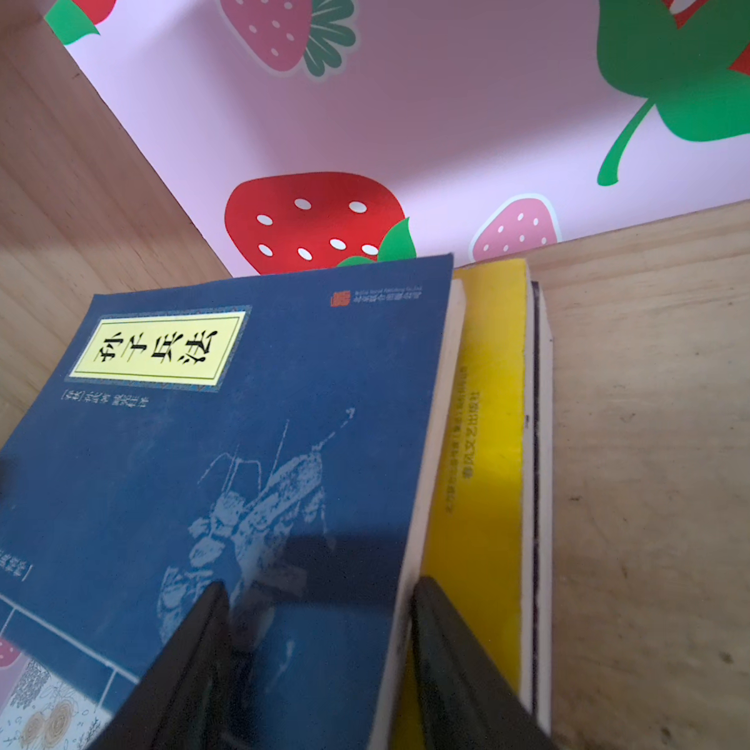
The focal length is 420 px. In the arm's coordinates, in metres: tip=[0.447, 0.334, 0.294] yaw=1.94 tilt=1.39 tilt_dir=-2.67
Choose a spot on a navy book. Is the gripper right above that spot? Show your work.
Navy book: at (234, 455)
Going straight down, the gripper lands at: (316, 606)
Gap right in the picture: about -0.023 m
Gap up in the picture: about 0.043 m
Picture right, in the arm's axes = (cos(yaw), sin(yaw)) = (cos(1.94), sin(1.94)) = (-0.361, 0.933)
Picture up, in the arm's axes = (-sin(yaw), cos(yaw)) = (-0.933, -0.361)
Move = gap right * picture right + gap up * picture up = -0.023 * (-0.361, 0.933) + 0.043 * (-0.933, -0.361) = (-0.032, -0.037) m
New position = tip + move = (0.447, 0.334) + (-0.032, -0.037) = (0.415, 0.297) m
Distance to move = sqrt((-0.032)^2 + (-0.037)^2) = 0.049 m
Lined up (within 0.02 m)? 0.049 >= 0.02, so no
